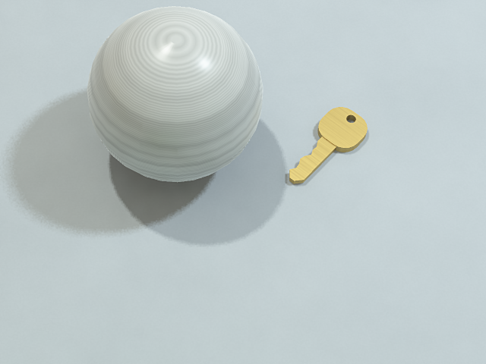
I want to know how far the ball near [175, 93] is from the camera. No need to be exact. 388 mm
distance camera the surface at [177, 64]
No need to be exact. 389 mm
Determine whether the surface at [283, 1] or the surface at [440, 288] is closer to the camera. the surface at [440, 288]
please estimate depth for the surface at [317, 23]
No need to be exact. 486 mm
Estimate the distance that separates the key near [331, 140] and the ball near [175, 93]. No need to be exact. 87 mm
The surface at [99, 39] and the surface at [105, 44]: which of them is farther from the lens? the surface at [99, 39]
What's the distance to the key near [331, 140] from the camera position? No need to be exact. 450 mm
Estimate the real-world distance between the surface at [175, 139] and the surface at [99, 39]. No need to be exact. 101 mm
